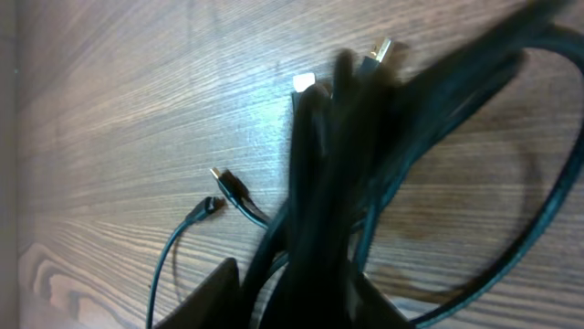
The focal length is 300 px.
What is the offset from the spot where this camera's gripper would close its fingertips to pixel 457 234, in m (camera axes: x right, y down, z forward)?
(0.085, 0.001, 0.053)

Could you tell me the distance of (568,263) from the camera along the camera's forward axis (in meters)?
0.124

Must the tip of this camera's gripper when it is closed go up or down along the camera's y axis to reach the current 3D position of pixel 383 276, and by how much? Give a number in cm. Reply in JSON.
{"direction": "down", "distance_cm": 3.0}

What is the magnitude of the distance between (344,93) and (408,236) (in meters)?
0.091

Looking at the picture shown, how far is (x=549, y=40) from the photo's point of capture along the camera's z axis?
128 millimetres

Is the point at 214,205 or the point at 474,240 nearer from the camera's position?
the point at 474,240

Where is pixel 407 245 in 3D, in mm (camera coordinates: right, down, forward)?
(65, 45, 162)

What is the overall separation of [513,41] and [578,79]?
1.17 inches

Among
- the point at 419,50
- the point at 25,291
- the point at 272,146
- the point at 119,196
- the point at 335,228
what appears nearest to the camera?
the point at 335,228

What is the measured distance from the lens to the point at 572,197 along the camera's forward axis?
0.405 ft

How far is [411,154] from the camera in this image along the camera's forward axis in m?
0.155

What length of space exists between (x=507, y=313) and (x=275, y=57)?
0.203m

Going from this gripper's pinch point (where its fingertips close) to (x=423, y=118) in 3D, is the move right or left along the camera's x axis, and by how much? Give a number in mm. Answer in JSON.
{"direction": "right", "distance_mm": 64}

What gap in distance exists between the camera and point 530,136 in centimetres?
13.2

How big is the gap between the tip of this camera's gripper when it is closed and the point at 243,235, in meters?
0.147

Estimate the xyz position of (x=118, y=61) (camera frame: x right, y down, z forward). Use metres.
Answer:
(-0.212, -0.127, 0.364)

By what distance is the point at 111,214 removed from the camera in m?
0.370

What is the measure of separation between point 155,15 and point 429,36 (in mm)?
284

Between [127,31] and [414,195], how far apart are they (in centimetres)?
37.0

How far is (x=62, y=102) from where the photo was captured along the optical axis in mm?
478

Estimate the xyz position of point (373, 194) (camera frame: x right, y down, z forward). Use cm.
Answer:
(4.6, 1.6, 16.1)

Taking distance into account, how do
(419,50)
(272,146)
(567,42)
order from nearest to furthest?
(567,42)
(419,50)
(272,146)

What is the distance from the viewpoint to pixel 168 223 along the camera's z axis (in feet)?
0.975

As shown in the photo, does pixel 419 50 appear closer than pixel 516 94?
No

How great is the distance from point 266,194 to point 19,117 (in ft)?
2.285

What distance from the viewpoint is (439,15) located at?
15.4 cm
